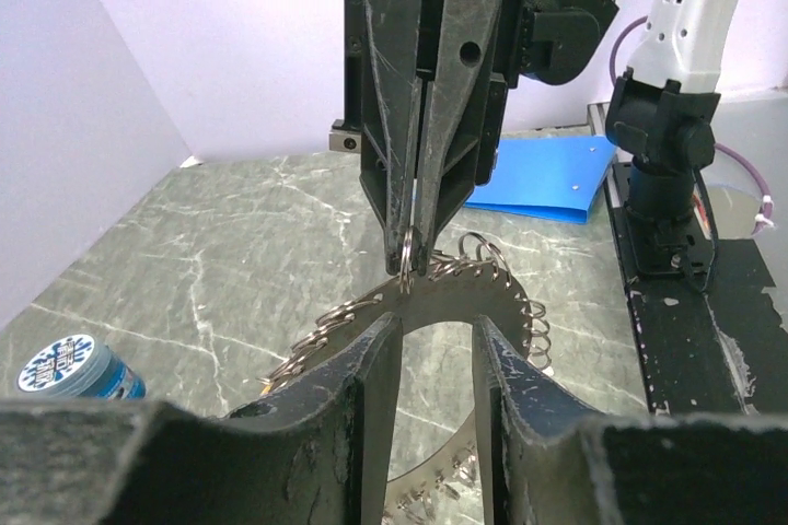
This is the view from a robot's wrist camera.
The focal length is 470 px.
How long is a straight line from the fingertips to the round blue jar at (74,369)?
0.389 m.

